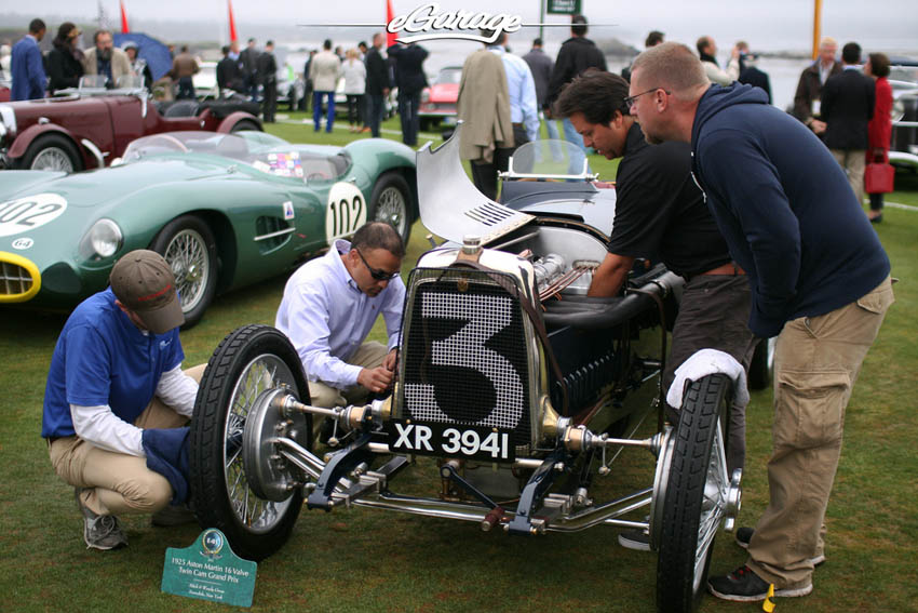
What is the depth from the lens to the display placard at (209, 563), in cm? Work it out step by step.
Edges: (163, 567), (257, 567)
Physical size across the view ≈ 30.6 cm
Size in pixels = 257 − 163 = 94 px
Focal length ≈ 930 px
Depth = focal length × physical size ÷ size in pixels = 930 × 30.6 ÷ 94 = 302.7 cm
